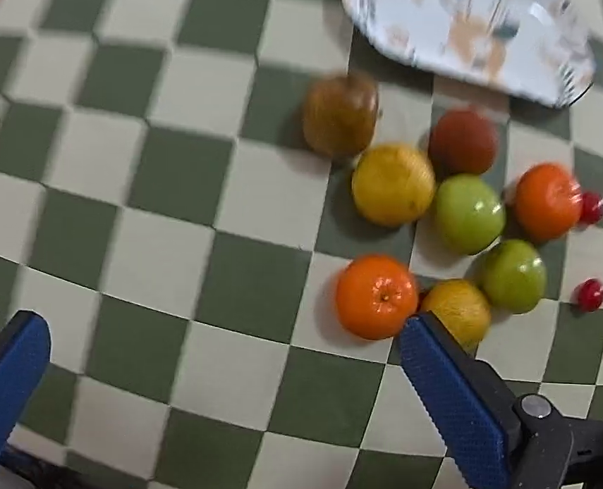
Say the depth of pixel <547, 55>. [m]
Depth: 0.353m.
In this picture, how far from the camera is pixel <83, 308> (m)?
0.314m.
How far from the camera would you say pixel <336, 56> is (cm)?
Depth: 34.7cm.
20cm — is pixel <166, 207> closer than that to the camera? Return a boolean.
False
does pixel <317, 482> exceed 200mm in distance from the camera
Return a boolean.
True
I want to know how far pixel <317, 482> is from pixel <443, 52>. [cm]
It's about 37.7cm.
